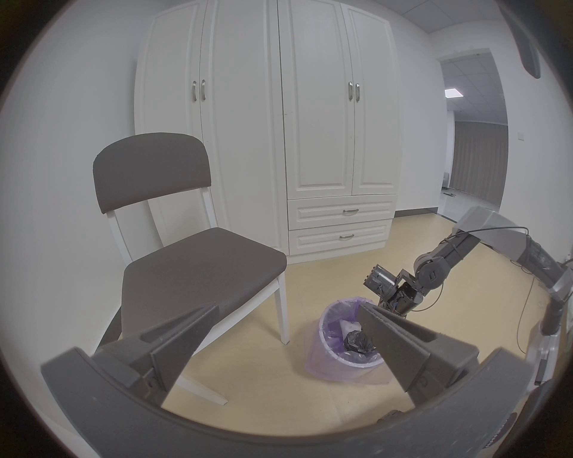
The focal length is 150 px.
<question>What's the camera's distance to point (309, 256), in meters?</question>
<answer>1.040 m</answer>
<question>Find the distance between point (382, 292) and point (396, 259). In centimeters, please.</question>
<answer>93.5 cm</answer>
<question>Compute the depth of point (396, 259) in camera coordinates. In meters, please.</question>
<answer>0.987 m</answer>
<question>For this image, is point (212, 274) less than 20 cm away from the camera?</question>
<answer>no</answer>
